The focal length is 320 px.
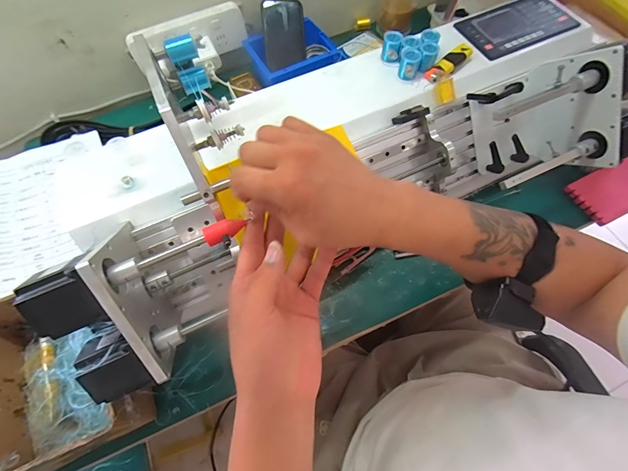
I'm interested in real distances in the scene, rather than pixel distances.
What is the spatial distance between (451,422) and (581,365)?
30.6cm

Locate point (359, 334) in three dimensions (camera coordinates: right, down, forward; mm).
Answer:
(63, 136, 440)

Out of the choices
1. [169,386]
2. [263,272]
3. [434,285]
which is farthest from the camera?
[434,285]

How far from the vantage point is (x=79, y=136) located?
1.848 feet

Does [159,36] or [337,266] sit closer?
[337,266]

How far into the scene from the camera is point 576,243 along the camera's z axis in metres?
0.308

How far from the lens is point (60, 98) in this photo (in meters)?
0.589

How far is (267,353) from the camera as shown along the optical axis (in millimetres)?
251

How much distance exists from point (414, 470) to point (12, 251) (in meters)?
0.618

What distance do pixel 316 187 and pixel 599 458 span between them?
0.262m

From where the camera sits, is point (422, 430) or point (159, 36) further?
point (159, 36)

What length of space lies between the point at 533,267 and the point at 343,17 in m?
0.626

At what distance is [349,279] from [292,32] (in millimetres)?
455

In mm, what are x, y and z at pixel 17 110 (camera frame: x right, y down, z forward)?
(-533, -225, 576)

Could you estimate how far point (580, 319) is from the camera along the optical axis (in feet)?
1.065

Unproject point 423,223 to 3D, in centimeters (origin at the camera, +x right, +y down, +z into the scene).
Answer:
(9.8, -1.1, 28.7)

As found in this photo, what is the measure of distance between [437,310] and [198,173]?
585 millimetres

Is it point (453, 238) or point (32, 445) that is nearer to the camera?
point (453, 238)

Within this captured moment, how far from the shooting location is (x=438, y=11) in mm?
551

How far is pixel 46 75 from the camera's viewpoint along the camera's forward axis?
21.68 inches

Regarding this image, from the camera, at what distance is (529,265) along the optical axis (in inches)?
12.01

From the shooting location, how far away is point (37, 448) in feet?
1.267

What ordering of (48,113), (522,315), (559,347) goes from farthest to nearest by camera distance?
(48,113)
(559,347)
(522,315)
